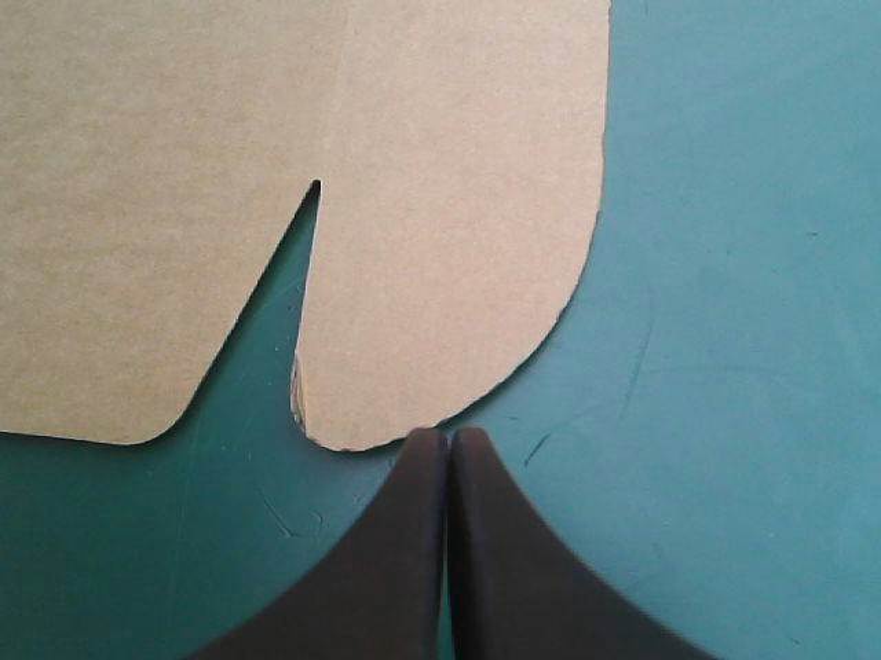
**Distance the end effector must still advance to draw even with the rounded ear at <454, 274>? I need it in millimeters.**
107

